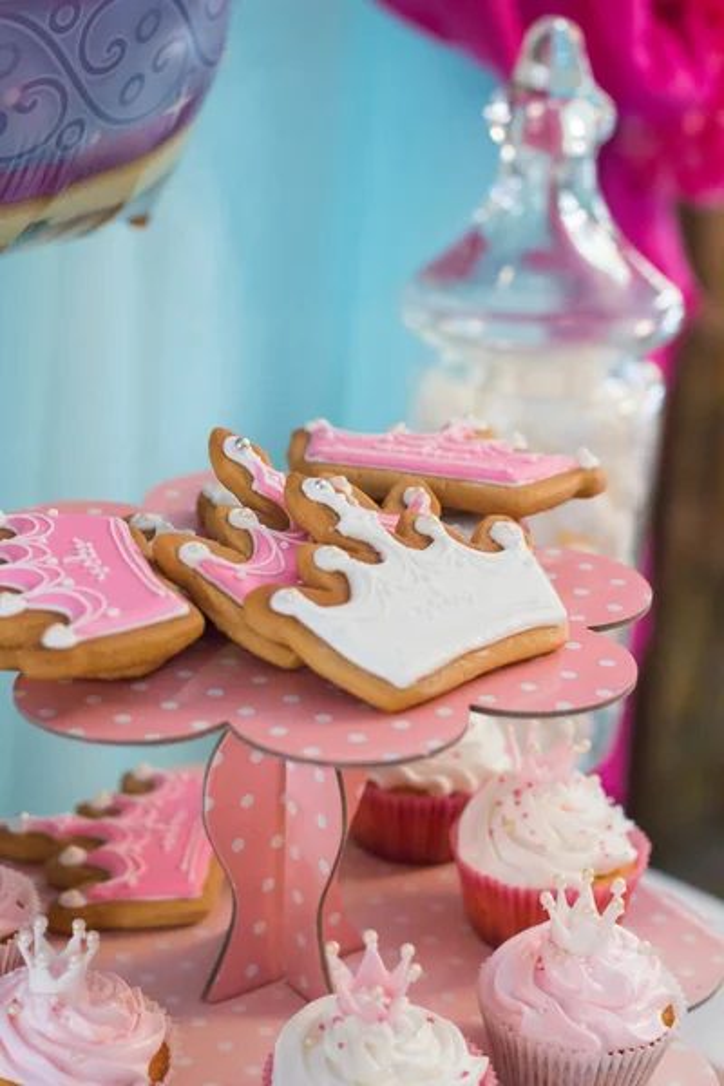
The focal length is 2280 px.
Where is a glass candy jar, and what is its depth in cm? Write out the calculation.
Pixel: (551, 312)
Endpoints: (529, 35), (616, 790)
Apparent size = √((616 − 529)² + (790 − 35)²) = 760 px
True size ≈ 34.6 cm
Distance = focal length × true size / apparent size = 2280 × 34.6 / 760 = 103.8 cm
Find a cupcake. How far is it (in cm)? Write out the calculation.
Pixel: (540, 838)
Endpoints: (466, 907), (600, 782)
Apparent size = √((600 − 466)² + (907 − 782)²) = 183 px
True size ≈ 6.4 cm
Distance = focal length × true size / apparent size = 2280 × 6.4 / 183 = 79.7 cm
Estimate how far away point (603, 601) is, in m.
0.719
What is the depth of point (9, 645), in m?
0.632
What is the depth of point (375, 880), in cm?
84.3
